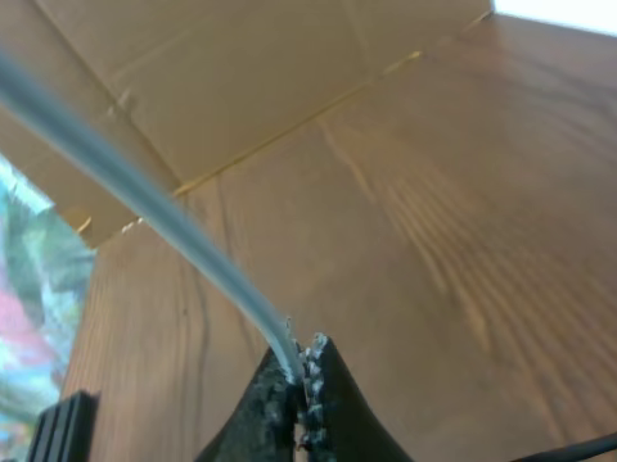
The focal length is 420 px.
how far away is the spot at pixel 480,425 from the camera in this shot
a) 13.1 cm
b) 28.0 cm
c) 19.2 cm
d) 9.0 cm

b)

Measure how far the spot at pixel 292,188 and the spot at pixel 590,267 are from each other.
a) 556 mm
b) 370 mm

b)

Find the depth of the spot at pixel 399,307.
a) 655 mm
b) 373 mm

b)

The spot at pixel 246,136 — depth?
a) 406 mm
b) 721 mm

b)

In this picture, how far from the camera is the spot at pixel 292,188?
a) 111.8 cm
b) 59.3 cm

b)

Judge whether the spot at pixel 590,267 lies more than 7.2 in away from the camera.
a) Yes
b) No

a)

